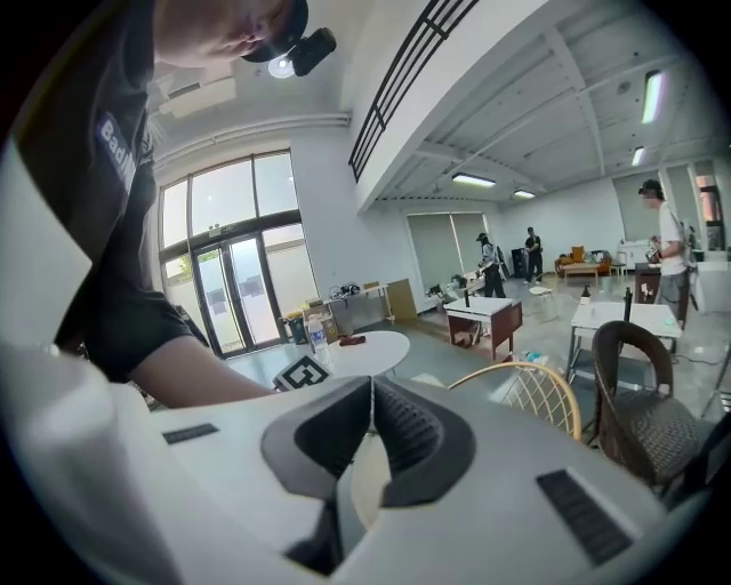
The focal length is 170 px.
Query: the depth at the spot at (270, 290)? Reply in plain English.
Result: Around 3.23 metres.
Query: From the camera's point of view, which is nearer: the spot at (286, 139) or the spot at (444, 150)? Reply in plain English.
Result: The spot at (444, 150).
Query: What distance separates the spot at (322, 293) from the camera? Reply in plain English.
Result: 3.38 metres or so.
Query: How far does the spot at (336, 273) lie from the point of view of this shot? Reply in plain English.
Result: I'd estimate 3.46 metres.
